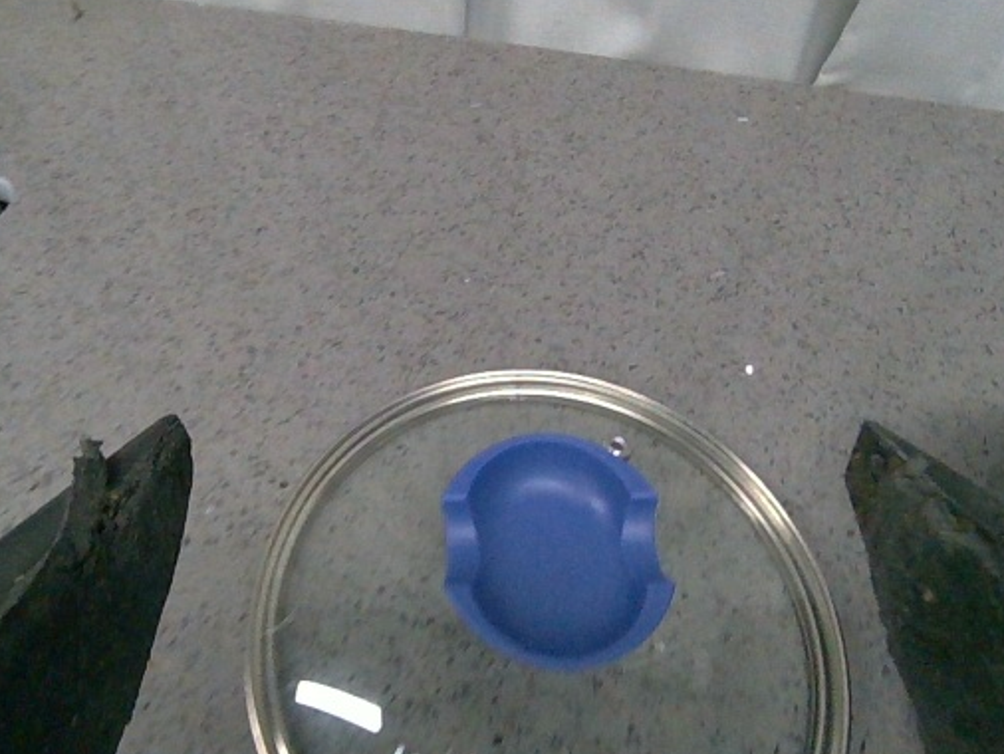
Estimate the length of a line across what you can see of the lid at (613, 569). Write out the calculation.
True size: about 16.6 cm
Opposite edges: (262, 569), (816, 569)
Size in the image = 816 - 262 = 554 px
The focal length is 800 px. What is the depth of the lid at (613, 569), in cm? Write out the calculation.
Distance from the camera = focal length * true size / size in the image = 800 * 16.6 / 554 = 24.0 cm
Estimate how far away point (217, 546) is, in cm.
24.6
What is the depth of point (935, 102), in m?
0.416
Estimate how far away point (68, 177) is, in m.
0.373
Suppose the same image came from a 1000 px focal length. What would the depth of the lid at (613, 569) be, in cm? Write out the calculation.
Distance from the camera = focal length * true size / size in the image = 1000 * 16.6 / 554 = 30.0 cm
